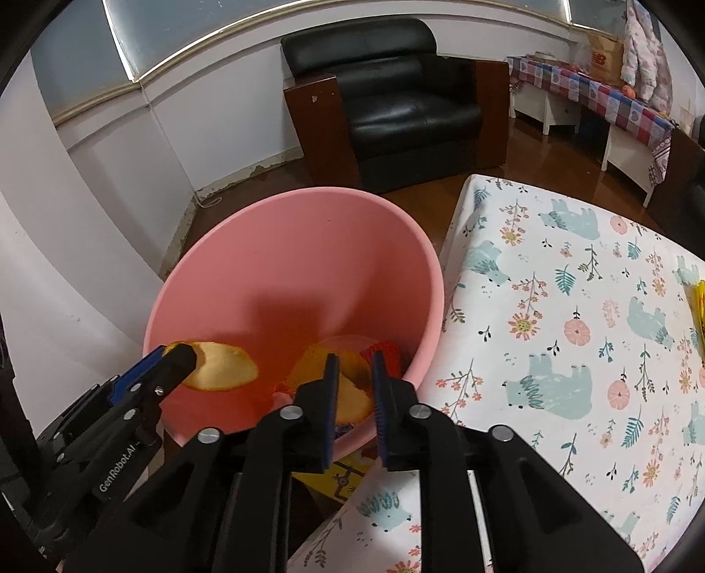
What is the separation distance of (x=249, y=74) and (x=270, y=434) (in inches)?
67.42

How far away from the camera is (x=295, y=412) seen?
76 mm

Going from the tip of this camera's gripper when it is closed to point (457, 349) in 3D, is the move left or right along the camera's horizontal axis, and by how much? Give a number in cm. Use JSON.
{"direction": "right", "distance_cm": 6.0}

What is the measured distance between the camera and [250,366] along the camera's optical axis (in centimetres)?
17.8

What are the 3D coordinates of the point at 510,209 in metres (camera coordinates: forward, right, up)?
(0.212, 0.144, 0.075)

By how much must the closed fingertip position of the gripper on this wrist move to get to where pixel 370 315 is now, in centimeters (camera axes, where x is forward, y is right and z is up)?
(19.6, 1.9, 0.6)

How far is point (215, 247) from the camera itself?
9.14 inches

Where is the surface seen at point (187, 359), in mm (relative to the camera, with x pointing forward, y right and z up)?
(138, -100, -41)

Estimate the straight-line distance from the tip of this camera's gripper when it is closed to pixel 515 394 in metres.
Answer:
0.096

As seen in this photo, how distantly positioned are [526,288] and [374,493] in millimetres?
166

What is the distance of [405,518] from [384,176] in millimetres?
1088

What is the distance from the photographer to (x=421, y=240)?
0.163 m

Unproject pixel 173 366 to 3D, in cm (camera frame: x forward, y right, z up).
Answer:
(12.5, -10.2, -4.3)

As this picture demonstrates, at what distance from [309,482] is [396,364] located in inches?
7.93

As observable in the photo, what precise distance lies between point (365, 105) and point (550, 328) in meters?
1.147

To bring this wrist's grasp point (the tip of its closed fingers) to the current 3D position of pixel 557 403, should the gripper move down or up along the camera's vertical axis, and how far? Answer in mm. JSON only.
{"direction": "down", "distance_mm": 31}

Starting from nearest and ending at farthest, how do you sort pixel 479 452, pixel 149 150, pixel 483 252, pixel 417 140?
pixel 479 452 → pixel 483 252 → pixel 417 140 → pixel 149 150

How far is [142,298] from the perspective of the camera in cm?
65.5

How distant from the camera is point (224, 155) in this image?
4.712ft

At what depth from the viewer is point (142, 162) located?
0.976 m

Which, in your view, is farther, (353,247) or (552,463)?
(353,247)

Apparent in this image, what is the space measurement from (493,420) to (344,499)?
25.0 cm

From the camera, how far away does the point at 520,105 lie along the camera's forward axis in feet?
4.541

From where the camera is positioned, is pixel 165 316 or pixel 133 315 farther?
pixel 133 315

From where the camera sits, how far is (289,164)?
155.6 centimetres

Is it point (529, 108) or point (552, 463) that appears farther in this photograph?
point (529, 108)

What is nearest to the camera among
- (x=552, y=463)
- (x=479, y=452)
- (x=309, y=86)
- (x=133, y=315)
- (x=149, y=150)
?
(x=479, y=452)
